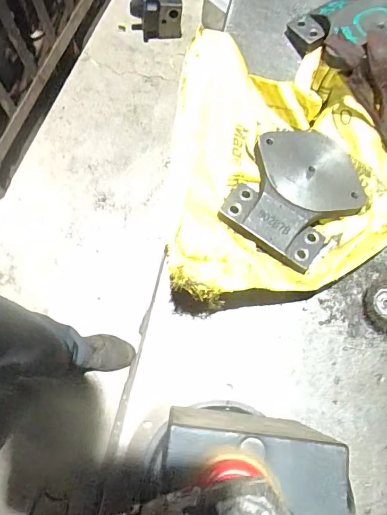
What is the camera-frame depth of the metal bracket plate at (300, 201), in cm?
55.4
